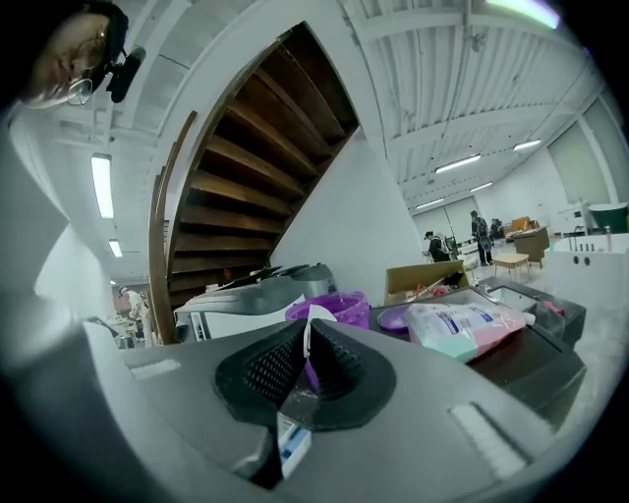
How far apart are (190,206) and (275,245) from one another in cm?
111.4

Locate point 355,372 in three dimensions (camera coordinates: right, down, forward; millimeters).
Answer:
(18, 55, 52)

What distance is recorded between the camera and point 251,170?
1046 millimetres

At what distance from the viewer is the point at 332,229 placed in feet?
5.42

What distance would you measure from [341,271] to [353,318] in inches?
57.42

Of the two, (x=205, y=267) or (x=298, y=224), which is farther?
(x=298, y=224)

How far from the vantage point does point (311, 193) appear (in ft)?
5.58

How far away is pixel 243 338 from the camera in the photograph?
6.4 cm

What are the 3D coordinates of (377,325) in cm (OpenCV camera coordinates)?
(21.2, 25.6, 42.9)

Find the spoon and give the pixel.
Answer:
[315, 315]

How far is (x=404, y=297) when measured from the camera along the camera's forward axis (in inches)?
34.20

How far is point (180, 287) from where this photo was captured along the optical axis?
3.845 ft

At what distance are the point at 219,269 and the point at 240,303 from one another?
141.1cm

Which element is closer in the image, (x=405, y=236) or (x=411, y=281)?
(x=411, y=281)

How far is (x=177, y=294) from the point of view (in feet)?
3.98

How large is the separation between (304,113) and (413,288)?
5.509 ft

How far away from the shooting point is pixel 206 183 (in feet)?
2.88

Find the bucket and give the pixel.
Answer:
(339, 308)

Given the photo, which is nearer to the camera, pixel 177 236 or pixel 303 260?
pixel 177 236
